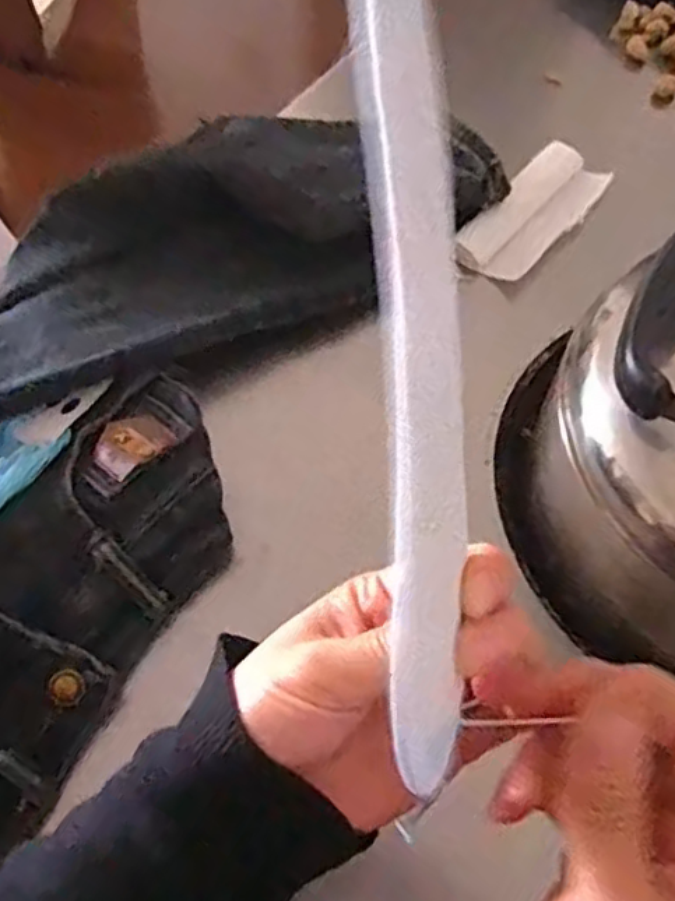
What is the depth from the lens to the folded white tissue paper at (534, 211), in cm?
59.1
